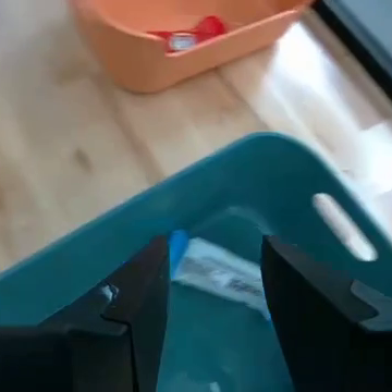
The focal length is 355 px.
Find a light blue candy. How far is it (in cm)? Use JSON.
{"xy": [219, 277], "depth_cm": 22.3}
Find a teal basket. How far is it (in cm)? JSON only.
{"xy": [281, 186], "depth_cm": 22.4}
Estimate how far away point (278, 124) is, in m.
0.301
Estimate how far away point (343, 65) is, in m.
0.339
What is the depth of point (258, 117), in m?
0.300
